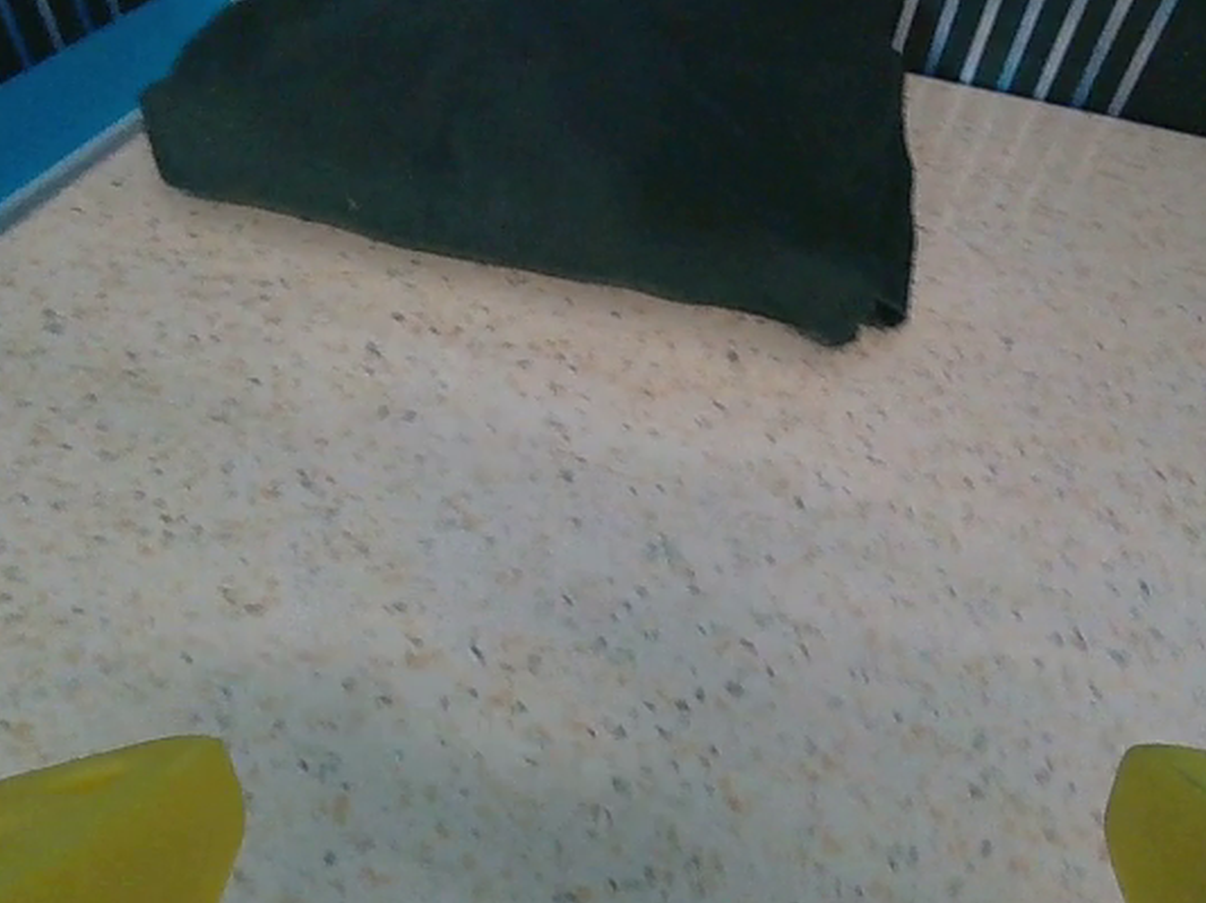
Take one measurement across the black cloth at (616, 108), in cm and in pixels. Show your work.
True span ≈ 22.8 cm
Edge pixels: (218, 17), (910, 176)
Span in the image = √((910 − 218)² + (176 − 17)²) = 710 px
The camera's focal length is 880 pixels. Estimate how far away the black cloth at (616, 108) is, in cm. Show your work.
Distance from the camera = focal length × true span / span in the image = 880 × 22.8 / 710 = 28.3 cm
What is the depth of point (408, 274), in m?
0.272
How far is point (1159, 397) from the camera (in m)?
0.277
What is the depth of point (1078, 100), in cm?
42.9
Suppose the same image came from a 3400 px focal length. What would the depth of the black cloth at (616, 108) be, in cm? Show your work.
Distance from the camera = focal length × true span / span in the image = 3400 × 22.8 / 710 = 109.2 cm
